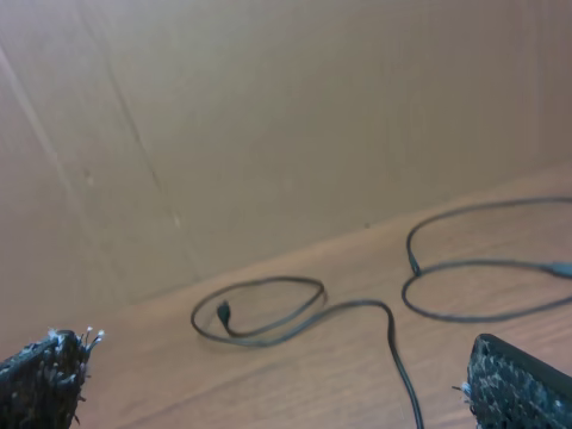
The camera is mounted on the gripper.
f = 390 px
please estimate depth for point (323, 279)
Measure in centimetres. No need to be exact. 53 centimetres.
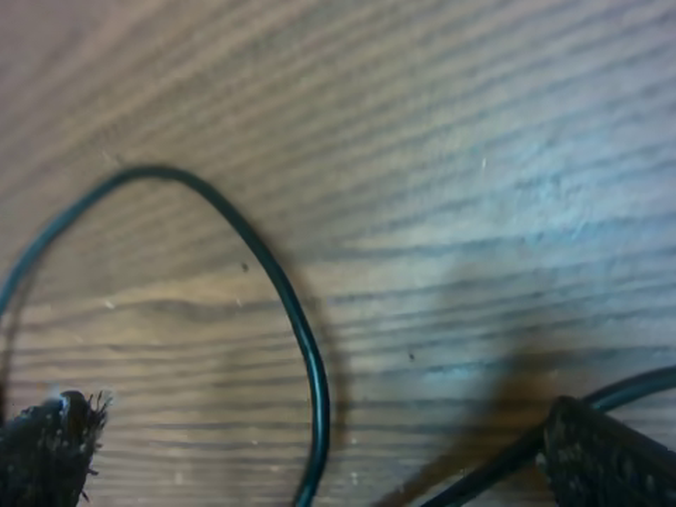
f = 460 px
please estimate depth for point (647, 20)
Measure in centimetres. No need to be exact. 12 centimetres.
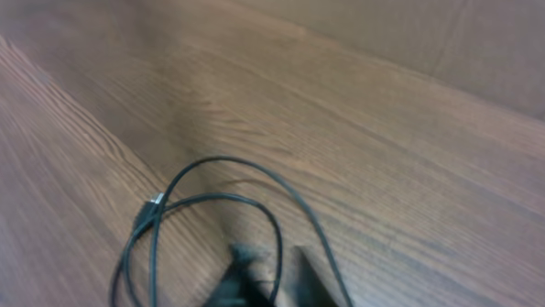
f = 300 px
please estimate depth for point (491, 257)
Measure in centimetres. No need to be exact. 26 centimetres.
